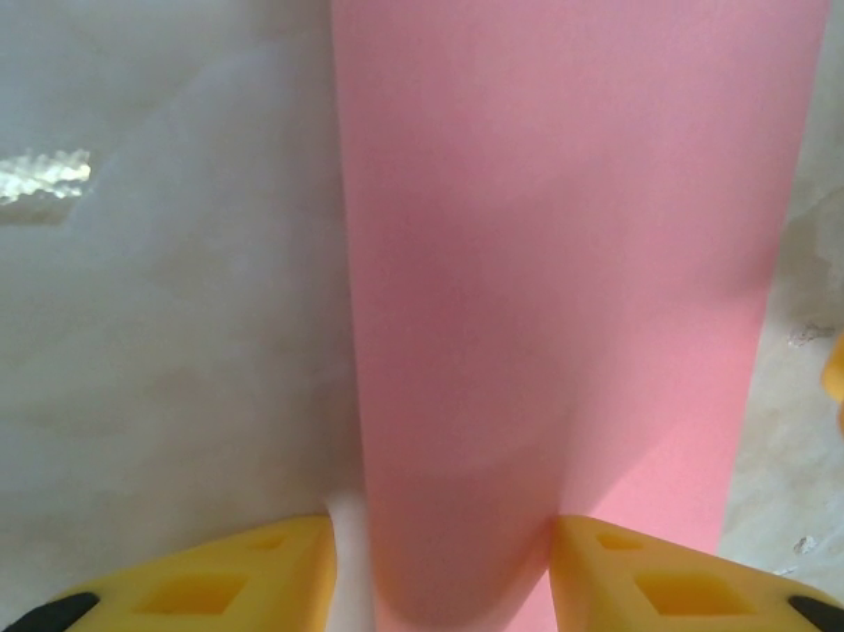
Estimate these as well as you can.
In this wrist-cam shot, is the pink paper at (567,167) on the left or the right side of the fingers?
Answer: right
How much should the hand move up or down, in its own frame, to line up with the pink paper at (567,167) in centimeters?
Answer: up 5.9
how far in front of the tool tip is the pink paper at (567,167), along the approach
(Unit: centimeters) Digits only.
Answer: 1.4
